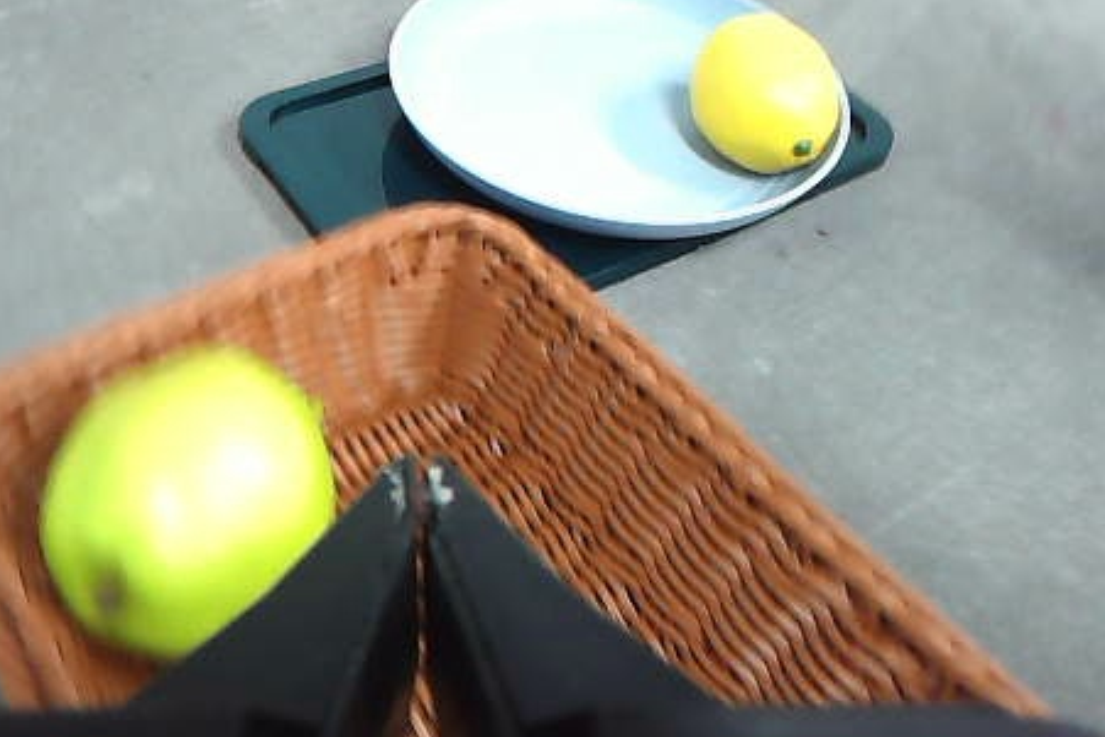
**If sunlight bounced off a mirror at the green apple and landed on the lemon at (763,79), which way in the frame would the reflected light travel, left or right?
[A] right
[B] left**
[A]

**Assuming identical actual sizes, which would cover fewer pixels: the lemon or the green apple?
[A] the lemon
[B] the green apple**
[A]

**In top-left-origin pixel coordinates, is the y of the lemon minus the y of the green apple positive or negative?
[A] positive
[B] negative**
[B]

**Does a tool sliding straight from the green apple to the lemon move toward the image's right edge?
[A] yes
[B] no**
[A]

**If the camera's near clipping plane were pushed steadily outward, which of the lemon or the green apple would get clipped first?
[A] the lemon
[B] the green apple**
[B]

